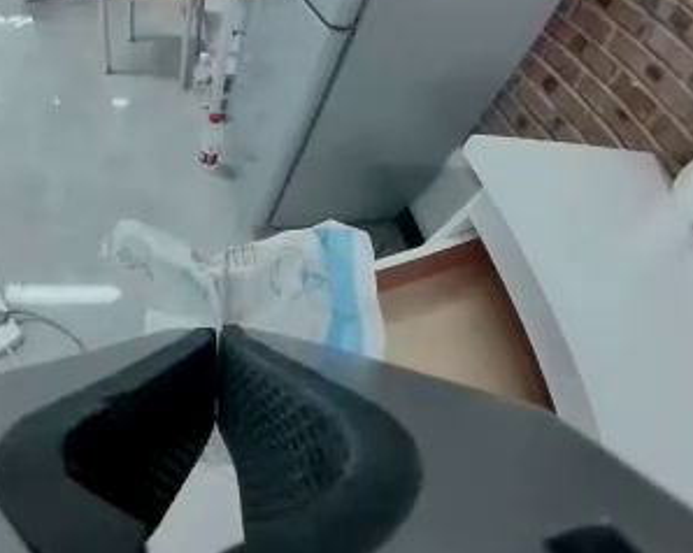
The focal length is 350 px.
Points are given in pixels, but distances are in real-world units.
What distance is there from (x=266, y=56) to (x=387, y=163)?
0.47m

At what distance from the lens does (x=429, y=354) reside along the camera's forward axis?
565 millimetres

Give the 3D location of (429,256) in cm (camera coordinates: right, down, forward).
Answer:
(11.1, -2.4, 50.6)

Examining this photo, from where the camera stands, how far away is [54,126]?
90.1 centimetres

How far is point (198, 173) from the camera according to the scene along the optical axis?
3.687 feet

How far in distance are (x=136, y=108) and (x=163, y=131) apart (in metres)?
0.18

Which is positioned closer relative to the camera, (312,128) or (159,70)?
(312,128)

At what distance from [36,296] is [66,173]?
0.45 meters

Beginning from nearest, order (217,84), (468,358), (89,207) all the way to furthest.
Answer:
(468,358), (89,207), (217,84)

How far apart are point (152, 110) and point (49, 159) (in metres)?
0.47

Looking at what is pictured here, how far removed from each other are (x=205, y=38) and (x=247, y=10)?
582 millimetres

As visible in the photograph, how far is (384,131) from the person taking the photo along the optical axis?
0.87m

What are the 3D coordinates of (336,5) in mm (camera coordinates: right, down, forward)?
(14, -438, 483)

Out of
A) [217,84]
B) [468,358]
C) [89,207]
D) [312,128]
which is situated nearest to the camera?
[468,358]

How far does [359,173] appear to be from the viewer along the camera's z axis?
3.322ft

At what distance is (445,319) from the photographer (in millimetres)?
583

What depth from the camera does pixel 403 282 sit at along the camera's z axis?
0.58 m

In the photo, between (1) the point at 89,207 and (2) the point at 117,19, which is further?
(2) the point at 117,19

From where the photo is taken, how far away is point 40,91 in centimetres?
90.7

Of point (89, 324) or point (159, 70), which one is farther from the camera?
point (159, 70)

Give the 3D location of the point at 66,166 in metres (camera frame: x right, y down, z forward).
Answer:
(-0.921, -0.317, 0.884)

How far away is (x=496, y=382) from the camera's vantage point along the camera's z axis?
55.0 centimetres

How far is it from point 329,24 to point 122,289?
85.3 centimetres
